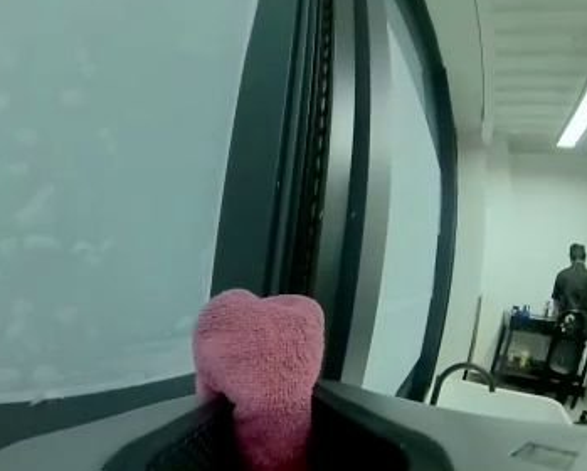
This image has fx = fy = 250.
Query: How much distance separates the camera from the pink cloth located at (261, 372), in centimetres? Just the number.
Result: 8.4
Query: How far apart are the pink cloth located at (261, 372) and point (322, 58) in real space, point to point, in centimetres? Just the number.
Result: 19.7
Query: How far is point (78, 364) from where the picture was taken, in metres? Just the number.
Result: 0.106
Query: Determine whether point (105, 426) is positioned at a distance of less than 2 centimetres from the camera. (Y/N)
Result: N
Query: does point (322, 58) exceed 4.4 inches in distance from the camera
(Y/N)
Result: Y
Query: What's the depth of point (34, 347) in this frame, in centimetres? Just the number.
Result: 8.7
